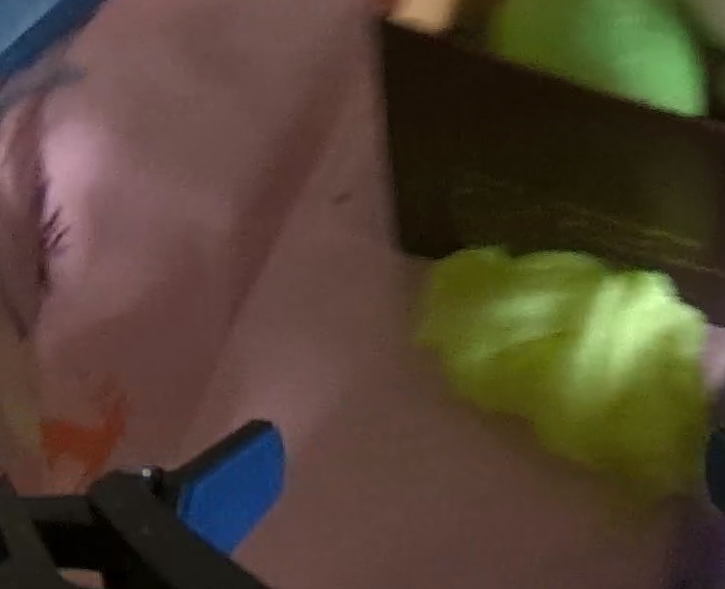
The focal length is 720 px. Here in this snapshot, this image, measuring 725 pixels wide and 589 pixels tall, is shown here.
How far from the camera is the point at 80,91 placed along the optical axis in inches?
12.82

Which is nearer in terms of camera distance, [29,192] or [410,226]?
[410,226]

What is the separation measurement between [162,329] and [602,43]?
0.205m

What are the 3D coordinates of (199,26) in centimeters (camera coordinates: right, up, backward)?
(-9.0, 13.7, -35.1)

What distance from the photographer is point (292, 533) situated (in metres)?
0.212

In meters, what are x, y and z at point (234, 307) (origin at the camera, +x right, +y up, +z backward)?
(-0.052, -0.005, -0.286)

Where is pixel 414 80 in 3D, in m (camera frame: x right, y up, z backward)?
(0.012, 0.054, -0.175)

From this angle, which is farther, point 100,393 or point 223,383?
point 100,393

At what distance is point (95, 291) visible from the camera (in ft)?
0.983

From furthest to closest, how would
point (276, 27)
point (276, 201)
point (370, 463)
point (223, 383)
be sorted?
point (276, 27)
point (276, 201)
point (223, 383)
point (370, 463)

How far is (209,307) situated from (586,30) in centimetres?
17.9

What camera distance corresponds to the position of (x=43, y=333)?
31.0 centimetres

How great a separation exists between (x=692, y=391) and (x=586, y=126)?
81 millimetres

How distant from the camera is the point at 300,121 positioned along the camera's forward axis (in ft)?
1.038

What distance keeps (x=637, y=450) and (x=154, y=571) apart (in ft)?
0.479

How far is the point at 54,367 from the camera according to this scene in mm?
314

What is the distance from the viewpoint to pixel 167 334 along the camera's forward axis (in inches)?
11.56

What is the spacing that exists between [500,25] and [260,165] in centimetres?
12.1

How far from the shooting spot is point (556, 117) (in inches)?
6.32

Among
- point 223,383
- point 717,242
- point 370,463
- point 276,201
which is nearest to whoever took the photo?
point 717,242

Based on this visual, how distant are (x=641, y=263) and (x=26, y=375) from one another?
1.182ft

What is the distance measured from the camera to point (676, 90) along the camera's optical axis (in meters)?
0.206

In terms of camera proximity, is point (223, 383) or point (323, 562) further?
point (223, 383)
